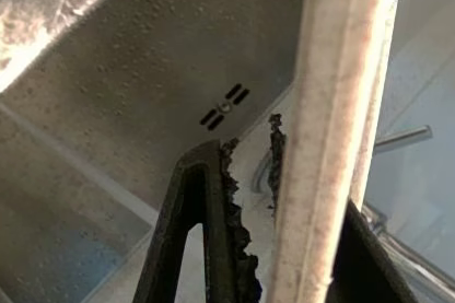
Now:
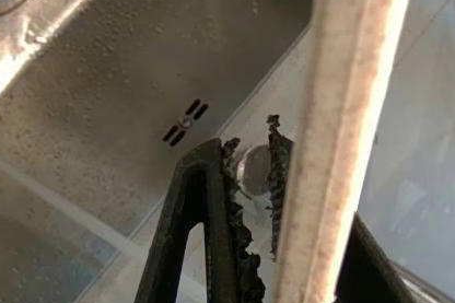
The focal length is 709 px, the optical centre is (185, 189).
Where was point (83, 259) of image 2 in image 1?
[108, 242]
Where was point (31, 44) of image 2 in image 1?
[67, 15]
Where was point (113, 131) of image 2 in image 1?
[147, 111]
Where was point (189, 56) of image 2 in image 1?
[232, 38]
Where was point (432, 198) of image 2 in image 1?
out of view
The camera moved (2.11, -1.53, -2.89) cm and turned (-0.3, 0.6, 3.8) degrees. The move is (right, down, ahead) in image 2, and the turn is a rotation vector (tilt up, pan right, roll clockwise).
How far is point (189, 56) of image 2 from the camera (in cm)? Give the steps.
Match in image 1: (232, 38)
Lens distortion: small
With the camera's turn undone = (232, 38) rotated by (0.3, -0.6, -3.8) degrees = (214, 32)
Parallax in x = 214 - 189 = 25 px
Pixels from centre = 214 - 185 = 29 px
Depth = (focal length * move right - pixels from centre * move ahead) / parallax = (709 * 2.11 - 29 * (-2.89)) / 25 = (1495.99 - (-83.81)) / 25 = 1579.8 / 25 = 63.2 cm
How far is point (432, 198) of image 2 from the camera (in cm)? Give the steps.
Match in image 1: out of view, so can't triangulate
Depth: about 65.1 cm
